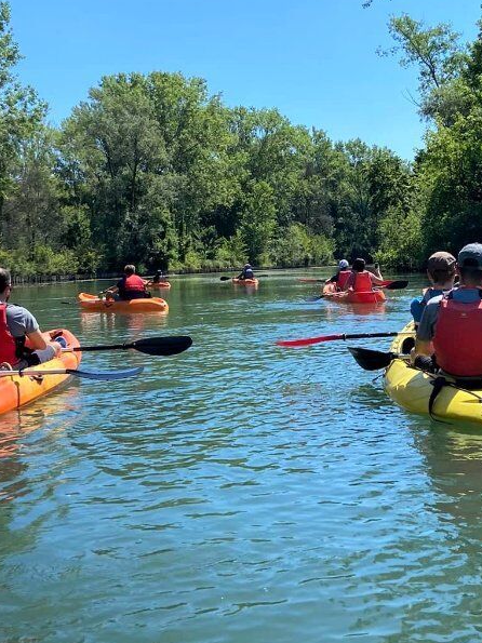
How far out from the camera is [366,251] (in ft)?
216

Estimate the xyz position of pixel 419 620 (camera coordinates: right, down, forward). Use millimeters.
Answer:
(766, 1276, 3834)

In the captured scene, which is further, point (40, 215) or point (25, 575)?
point (40, 215)

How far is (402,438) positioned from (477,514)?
6.44ft

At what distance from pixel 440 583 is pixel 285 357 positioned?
8.07 m

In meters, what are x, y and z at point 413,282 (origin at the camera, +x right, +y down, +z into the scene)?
(5.75, -1.30, 29.53)

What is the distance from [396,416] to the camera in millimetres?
7968

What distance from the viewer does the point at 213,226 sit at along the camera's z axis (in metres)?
62.4

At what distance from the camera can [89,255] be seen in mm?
53804

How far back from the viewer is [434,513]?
5221 millimetres

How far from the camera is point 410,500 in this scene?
18.0ft

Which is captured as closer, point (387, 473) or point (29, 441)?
point (387, 473)

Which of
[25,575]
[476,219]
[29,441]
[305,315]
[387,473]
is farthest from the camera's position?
[476,219]

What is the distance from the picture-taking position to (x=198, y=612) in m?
4.04

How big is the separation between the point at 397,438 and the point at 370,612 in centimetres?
330

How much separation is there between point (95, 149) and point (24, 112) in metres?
11.4

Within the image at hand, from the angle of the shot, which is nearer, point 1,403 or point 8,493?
point 8,493

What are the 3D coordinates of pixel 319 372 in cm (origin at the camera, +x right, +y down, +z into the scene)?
(95, 61, 1077)

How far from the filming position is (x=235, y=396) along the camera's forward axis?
30.7 feet

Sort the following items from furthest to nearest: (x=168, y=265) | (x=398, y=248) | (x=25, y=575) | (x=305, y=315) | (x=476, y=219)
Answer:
1. (x=168, y=265)
2. (x=398, y=248)
3. (x=476, y=219)
4. (x=305, y=315)
5. (x=25, y=575)

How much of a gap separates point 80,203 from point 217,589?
53141 mm

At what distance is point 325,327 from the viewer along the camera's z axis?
15.7m

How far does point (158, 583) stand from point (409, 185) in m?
57.6
